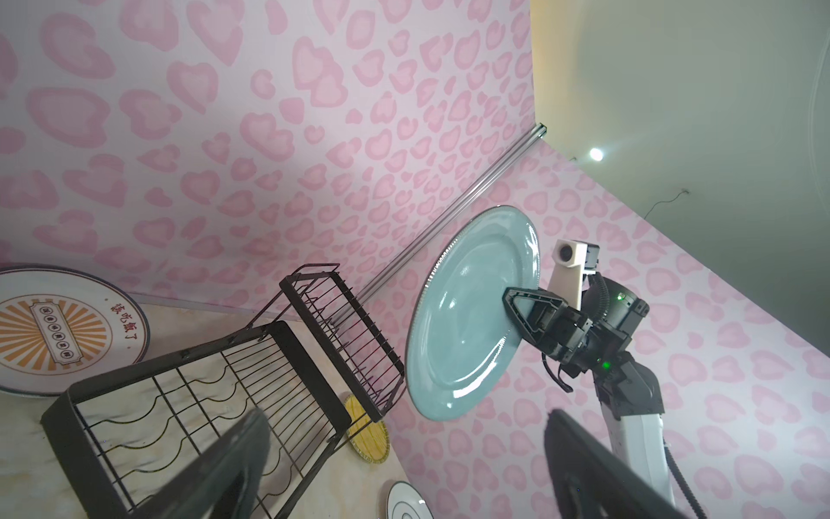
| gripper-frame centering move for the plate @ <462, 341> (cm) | right: 6.6, down: 12.5 |
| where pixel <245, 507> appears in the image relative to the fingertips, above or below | below |
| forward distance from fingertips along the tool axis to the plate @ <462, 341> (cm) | 17.9 |
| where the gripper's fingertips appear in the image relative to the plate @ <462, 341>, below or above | below |
